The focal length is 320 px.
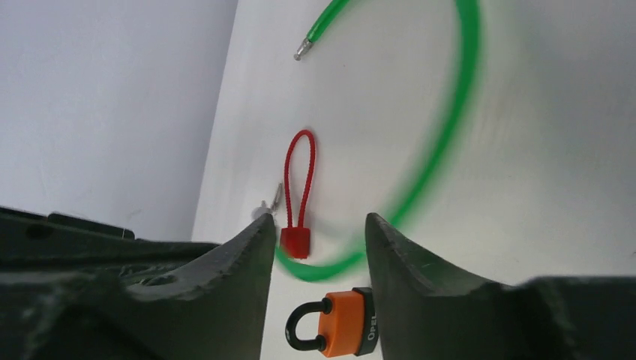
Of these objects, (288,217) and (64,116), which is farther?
(64,116)

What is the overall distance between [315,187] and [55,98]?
584mm

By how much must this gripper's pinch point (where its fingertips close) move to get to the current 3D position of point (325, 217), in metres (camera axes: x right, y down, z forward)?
(0.005, 0.018, 0.161)

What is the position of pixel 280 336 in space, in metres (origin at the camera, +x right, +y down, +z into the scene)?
(-0.044, 0.169, 0.348)

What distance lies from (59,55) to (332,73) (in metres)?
0.570

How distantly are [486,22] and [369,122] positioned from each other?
4.34 inches

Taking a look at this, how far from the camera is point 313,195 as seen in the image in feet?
1.091

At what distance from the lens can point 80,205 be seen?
2.147ft

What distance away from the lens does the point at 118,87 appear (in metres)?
0.647

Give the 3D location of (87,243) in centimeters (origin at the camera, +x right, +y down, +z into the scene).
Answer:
(-10.9, 2.9, 14.9)

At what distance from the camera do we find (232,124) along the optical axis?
58.1 centimetres

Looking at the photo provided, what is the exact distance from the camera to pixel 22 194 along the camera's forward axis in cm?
60.3

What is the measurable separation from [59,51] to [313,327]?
67.0 cm

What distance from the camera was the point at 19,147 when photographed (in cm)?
58.8

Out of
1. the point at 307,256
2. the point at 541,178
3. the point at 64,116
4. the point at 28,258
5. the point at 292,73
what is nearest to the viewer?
the point at 28,258

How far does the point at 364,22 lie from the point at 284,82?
6.11 inches

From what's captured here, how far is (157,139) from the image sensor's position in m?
0.704

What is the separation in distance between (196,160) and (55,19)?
0.355 m

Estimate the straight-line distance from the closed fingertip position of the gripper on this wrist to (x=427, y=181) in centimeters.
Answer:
10.2

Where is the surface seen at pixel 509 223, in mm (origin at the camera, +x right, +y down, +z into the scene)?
(101, 23, 171)

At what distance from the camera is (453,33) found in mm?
217

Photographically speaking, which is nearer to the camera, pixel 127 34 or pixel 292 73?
pixel 292 73

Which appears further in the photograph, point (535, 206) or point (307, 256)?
point (307, 256)

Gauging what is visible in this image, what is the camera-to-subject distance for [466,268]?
0.187m

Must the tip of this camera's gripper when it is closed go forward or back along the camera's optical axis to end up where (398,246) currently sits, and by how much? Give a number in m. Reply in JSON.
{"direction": "back", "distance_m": 0.050}

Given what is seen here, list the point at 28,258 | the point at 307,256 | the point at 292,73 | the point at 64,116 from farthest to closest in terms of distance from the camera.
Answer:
the point at 64,116 > the point at 292,73 > the point at 307,256 > the point at 28,258

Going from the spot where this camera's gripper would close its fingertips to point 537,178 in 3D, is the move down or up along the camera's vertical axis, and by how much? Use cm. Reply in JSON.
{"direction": "up", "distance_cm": 1.9}
